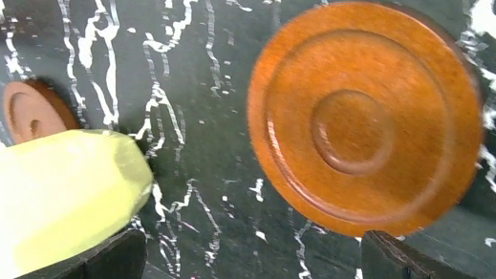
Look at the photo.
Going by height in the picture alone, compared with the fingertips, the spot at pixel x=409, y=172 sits higher.
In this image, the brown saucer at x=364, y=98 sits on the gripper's right.
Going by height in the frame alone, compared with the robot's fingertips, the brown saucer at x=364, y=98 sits higher.
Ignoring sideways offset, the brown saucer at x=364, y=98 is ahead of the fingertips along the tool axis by 5.2 cm.
